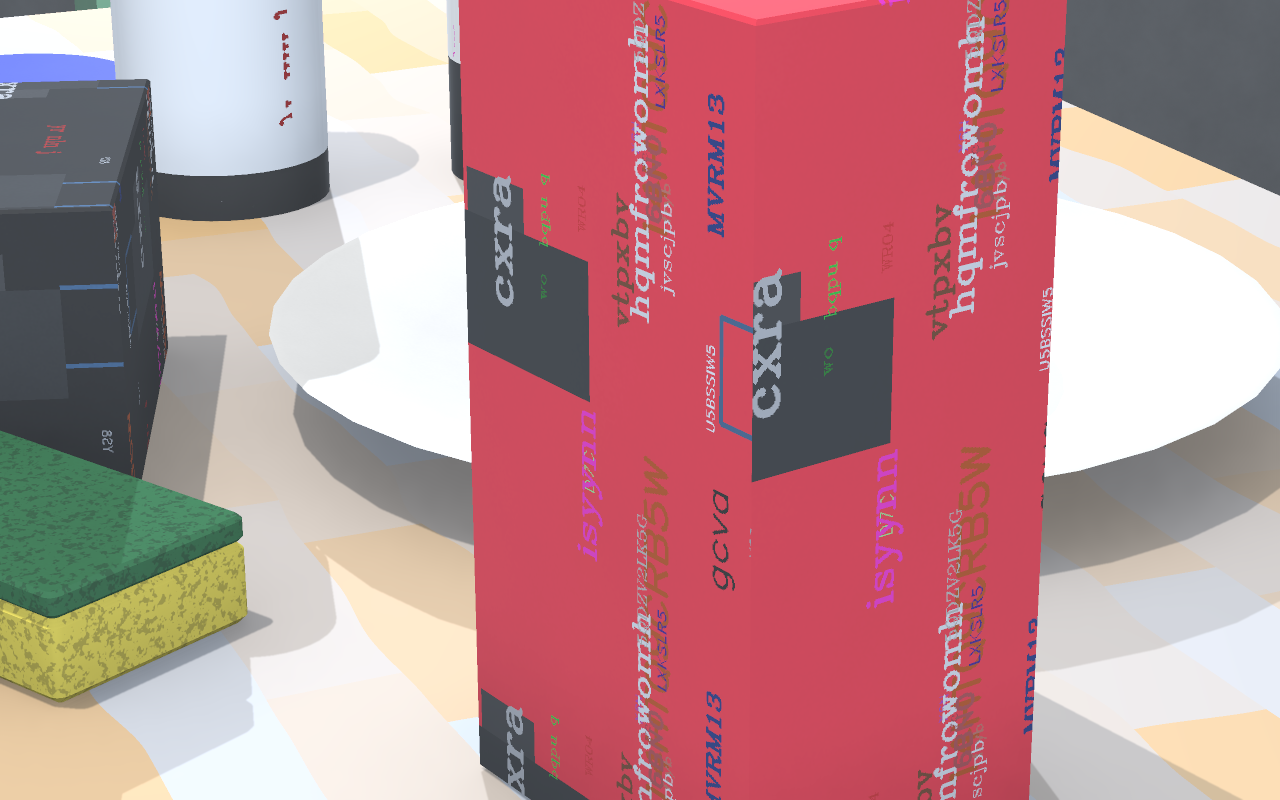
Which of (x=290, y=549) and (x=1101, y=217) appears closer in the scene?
(x=290, y=549)

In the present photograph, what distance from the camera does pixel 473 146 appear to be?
0.52 meters

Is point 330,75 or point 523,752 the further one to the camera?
point 330,75

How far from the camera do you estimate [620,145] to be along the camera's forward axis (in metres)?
0.48

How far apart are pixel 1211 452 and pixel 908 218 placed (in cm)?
27.3

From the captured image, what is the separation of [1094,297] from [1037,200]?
319 mm

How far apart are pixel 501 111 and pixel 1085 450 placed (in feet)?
0.75

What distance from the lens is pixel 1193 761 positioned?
57.2 cm

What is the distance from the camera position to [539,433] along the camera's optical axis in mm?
525

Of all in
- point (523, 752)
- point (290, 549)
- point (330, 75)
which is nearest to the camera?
point (523, 752)

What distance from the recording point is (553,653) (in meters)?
0.54

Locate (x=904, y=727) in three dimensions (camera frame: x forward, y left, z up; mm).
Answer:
(512, -47, -58)

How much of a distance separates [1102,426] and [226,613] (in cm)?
22.8

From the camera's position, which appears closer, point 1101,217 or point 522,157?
point 522,157

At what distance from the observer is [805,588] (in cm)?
48.8

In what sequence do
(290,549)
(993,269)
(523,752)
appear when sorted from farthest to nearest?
(290,549), (523,752), (993,269)

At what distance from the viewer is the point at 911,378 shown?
488 mm

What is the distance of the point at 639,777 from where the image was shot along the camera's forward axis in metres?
0.52

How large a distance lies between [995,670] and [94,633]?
0.19 metres

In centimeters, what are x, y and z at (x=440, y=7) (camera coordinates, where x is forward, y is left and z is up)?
(120.5, 8.4, 16.5)

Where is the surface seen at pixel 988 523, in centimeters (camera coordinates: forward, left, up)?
(51.0, -6.2, -2.2)

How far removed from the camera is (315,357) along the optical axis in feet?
2.42

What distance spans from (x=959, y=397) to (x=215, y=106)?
461 mm
